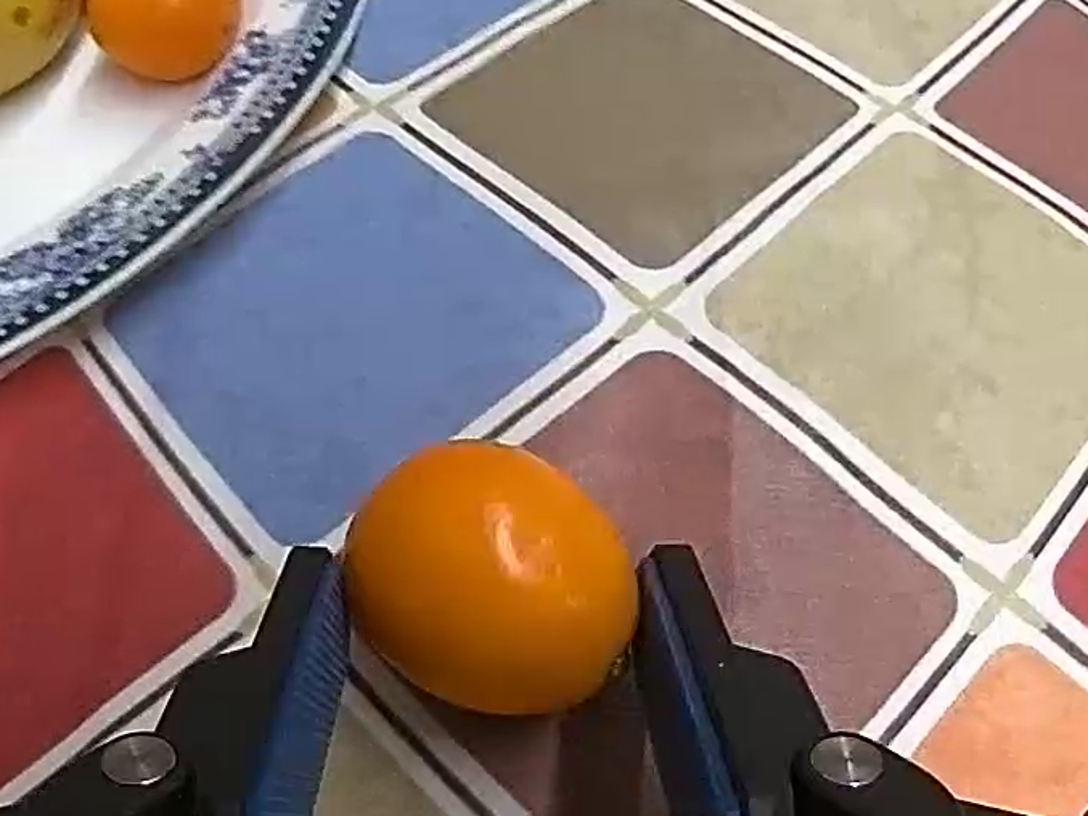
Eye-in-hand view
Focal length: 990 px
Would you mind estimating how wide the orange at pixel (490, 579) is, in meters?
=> 0.036 meters
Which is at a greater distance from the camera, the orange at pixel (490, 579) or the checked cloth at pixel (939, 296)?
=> the checked cloth
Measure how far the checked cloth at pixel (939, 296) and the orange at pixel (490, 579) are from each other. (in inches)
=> 4.0 inches
